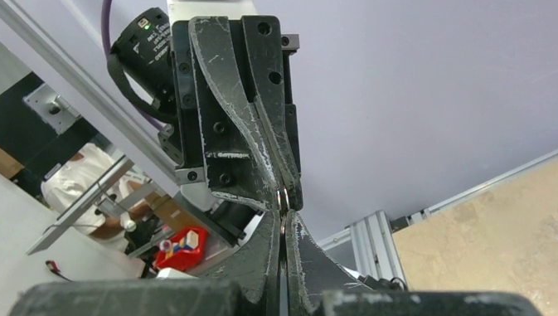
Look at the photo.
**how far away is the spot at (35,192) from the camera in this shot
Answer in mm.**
2718 mm.

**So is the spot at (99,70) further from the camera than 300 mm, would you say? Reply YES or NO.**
YES.

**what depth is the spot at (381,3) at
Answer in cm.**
60.2 cm.

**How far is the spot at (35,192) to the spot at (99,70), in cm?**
255.3 cm.

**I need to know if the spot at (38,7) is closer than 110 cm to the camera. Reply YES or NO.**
YES.

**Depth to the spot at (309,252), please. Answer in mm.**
96 mm.

